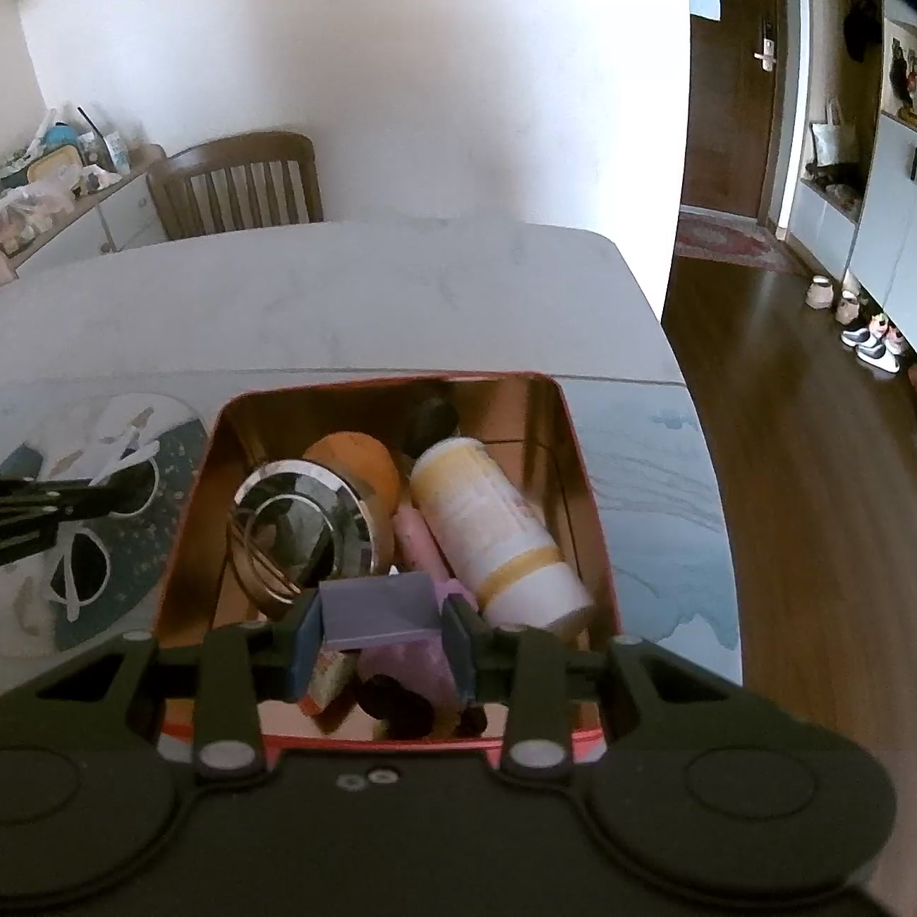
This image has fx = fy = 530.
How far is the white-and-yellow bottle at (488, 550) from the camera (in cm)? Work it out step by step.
Physical size ≈ 4.5 cm
Endpoints: (452, 572), (543, 518)
Size in pixels = √((543 − 452)² + (572 − 518)²) = 106 px
Depth = focal length × physical size ÷ size in pixels = 530 × 4.5 ÷ 106 = 22.5 cm
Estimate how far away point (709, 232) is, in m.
2.02
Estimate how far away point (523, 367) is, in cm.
35.8
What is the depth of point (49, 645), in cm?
25.6
